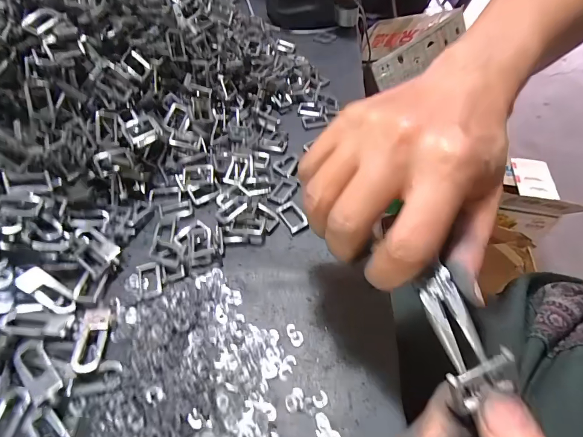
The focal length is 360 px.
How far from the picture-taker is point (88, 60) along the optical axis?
284 millimetres

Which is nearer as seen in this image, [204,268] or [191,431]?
[191,431]

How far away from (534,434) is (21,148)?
31.1 cm

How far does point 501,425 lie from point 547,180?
3.652 feet

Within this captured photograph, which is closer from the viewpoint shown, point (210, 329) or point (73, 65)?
point (210, 329)

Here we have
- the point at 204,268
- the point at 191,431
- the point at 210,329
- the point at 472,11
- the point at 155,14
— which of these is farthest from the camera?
the point at 472,11

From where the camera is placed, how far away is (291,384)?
0.20 meters

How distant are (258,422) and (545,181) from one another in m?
1.13

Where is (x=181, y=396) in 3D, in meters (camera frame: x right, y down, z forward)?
(-0.058, 0.094, 0.192)

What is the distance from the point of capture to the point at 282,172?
312 millimetres

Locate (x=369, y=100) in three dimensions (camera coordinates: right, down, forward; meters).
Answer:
(0.040, -0.061, 0.188)

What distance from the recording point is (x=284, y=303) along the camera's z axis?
0.24m

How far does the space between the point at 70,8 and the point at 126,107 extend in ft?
0.27

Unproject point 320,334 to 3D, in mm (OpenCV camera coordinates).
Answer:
(17, 71, 221)

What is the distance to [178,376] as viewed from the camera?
0.650ft

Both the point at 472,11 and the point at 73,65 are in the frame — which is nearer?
the point at 73,65

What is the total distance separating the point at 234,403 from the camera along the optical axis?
194 millimetres

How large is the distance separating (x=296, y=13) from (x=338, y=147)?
1.289 feet

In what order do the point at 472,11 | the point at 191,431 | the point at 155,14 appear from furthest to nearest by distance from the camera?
the point at 472,11
the point at 155,14
the point at 191,431

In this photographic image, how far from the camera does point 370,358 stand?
0.21 m

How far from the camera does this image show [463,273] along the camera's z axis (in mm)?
158

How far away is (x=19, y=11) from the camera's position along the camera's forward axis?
0.26 meters

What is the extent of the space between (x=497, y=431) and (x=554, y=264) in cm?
153.5
